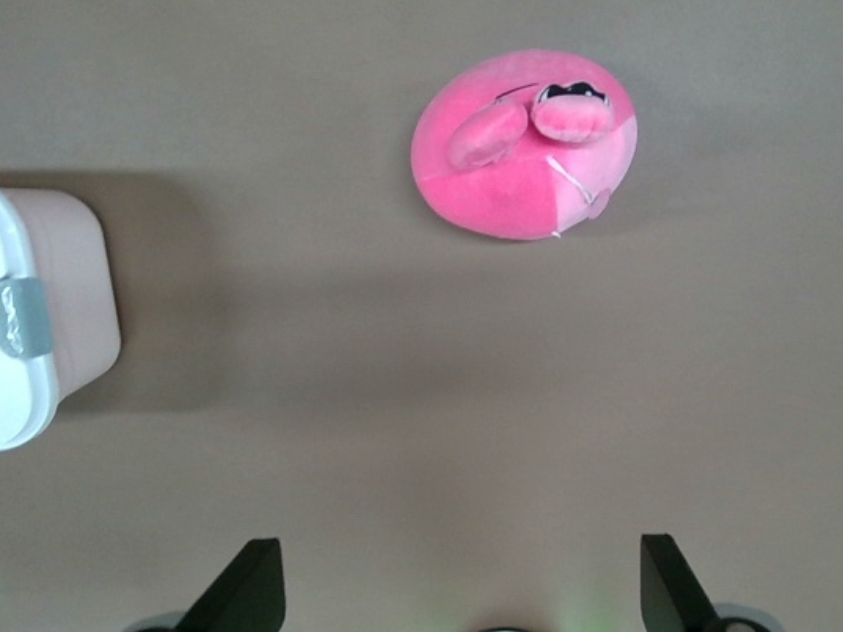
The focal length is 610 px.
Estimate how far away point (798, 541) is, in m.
0.673
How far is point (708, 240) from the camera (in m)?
0.592
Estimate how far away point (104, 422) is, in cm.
66.8
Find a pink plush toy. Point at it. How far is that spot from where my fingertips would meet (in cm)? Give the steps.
Where the fingertips would meet: at (463, 545), depth ≈ 16.4 cm
Pink plush toy: at (525, 141), depth ≈ 42.7 cm
Ahead = object depth − fingertip depth = 42.7 − 16.4 = 26.3 cm
Right of the fingertips ≈ 2.6 cm
Down from the fingertips ≈ -18.8 cm
Total distance = √(ahead² + right² + down²) = √(26.3² + 2.6² + (-18.8)²) = 32.4 cm
